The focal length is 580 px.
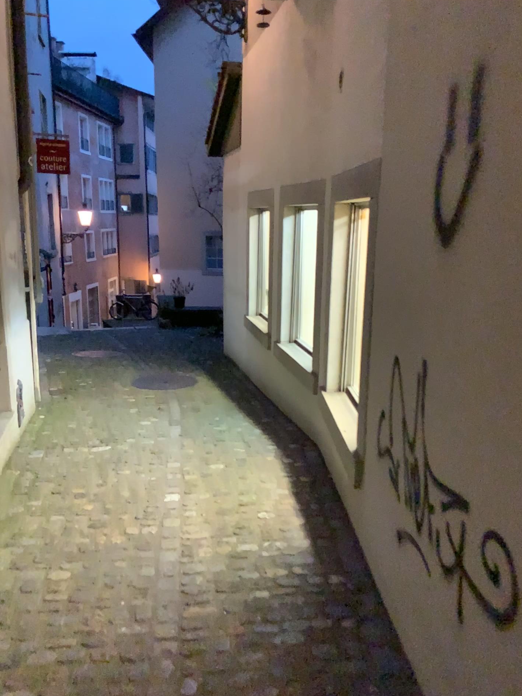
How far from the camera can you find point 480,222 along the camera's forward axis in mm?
1353

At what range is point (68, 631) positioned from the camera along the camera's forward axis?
6.71 feet

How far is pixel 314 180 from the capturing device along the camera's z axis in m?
3.80

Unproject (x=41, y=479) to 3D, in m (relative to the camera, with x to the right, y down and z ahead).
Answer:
(-1.29, 0.77, 3.42)

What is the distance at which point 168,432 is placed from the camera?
4359 millimetres

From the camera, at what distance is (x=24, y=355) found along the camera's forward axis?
4.39 m

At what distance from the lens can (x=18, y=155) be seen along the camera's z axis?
4.33 meters

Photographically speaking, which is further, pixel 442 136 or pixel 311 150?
pixel 311 150

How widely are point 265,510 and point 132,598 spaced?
3.12ft

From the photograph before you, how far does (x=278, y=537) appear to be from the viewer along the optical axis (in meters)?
2.73

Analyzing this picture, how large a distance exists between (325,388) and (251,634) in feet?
6.57

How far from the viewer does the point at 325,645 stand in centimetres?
196

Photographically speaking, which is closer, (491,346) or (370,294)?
(491,346)

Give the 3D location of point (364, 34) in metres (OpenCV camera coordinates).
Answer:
(0.45, -1.37, 2.54)

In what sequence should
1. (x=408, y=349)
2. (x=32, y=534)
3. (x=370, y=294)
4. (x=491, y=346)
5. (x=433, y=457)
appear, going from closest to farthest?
(x=491, y=346) < (x=433, y=457) < (x=408, y=349) < (x=370, y=294) < (x=32, y=534)

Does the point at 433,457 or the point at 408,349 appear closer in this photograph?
the point at 433,457

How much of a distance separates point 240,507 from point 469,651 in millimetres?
1767

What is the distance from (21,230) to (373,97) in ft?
10.1

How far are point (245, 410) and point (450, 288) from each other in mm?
3540

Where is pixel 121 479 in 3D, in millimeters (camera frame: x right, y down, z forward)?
(-823, 775, 3441)

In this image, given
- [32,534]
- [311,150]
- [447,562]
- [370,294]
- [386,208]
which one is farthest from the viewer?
[311,150]

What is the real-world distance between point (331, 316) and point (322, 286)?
237mm

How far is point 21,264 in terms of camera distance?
14.7ft
